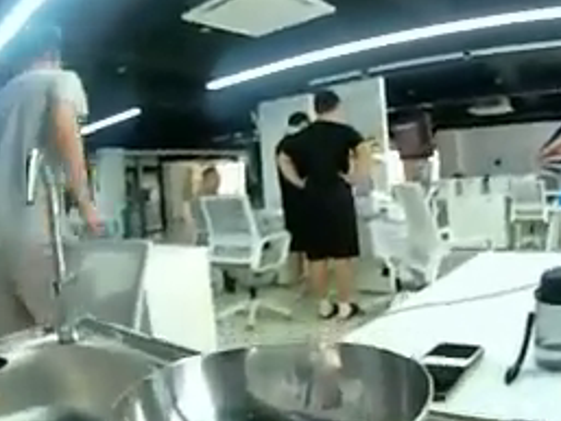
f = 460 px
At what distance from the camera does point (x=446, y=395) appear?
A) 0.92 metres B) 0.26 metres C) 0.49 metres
C
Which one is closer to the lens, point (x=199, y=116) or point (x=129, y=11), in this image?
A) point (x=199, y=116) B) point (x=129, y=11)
B
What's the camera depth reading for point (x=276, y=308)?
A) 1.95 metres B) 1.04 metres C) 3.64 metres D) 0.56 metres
C
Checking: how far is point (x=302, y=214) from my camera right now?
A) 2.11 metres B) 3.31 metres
B
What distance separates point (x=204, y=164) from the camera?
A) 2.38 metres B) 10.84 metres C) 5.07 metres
C
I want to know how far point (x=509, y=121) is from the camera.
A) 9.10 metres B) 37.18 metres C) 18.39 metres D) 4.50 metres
D
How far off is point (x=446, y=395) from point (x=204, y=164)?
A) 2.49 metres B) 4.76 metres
B
